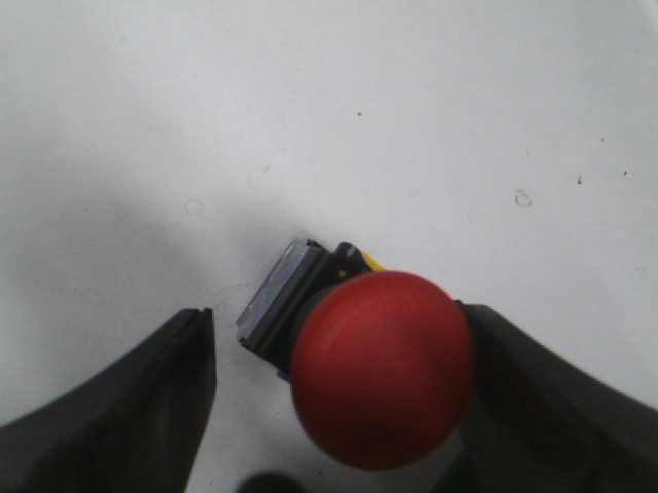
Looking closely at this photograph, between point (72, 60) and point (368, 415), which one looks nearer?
point (368, 415)

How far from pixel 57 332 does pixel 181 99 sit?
0.076m

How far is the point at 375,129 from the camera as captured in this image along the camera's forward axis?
0.178 metres

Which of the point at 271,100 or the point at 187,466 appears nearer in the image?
the point at 187,466

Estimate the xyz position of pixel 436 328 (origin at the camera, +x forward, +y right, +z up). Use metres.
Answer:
(0.103, 0.022, -0.021)

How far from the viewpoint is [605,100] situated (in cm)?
21.7

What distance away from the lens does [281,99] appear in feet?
0.539

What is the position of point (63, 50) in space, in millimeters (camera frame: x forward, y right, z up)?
(140, -74, 48)

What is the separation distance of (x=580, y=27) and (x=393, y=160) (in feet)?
0.339

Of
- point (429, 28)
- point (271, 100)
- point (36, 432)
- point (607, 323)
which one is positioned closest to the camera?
point (36, 432)

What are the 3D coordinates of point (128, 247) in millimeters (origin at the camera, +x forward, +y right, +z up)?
(150, -60, -7)

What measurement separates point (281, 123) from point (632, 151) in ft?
0.530

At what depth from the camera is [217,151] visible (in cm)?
15.8

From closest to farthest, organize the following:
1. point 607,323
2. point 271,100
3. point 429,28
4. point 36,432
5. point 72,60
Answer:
point 36,432 < point 72,60 < point 271,100 < point 429,28 < point 607,323

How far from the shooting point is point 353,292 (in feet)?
0.338

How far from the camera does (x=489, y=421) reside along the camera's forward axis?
0.099 meters

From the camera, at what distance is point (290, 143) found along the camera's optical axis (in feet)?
0.546

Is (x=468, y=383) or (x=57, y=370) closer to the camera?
(x=468, y=383)

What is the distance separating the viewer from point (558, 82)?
0.207m

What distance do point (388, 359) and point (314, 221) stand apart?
3.11 inches

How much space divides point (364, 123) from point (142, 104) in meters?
0.072

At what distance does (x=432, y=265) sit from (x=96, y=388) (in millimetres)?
133

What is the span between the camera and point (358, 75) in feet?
0.571
